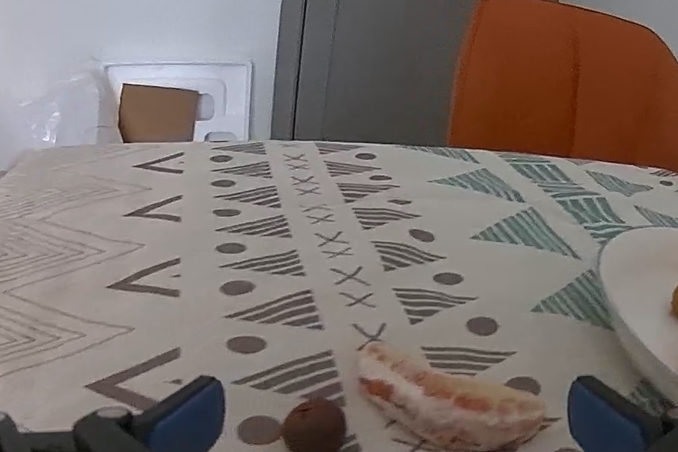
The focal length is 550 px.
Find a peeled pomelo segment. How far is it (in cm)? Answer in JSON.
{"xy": [450, 402], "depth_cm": 22.0}
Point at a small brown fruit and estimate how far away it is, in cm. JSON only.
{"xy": [314, 428], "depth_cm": 20.1}
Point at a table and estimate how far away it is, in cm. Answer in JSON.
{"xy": [33, 275], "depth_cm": 27.0}
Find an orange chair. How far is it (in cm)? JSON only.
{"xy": [577, 89], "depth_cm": 82.8}
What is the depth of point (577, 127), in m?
0.84
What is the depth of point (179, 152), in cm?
44.3
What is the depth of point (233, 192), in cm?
39.1
